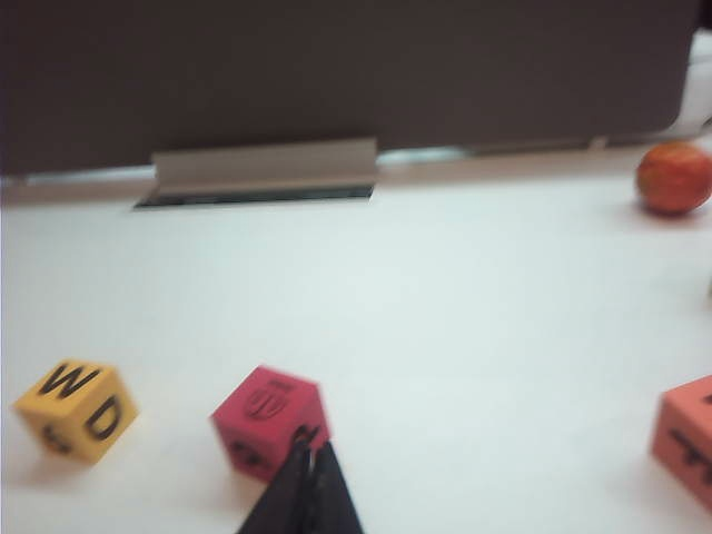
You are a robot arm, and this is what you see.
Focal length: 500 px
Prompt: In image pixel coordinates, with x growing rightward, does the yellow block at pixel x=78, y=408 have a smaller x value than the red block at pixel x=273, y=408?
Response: Yes

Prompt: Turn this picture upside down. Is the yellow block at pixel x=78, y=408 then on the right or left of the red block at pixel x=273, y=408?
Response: Right

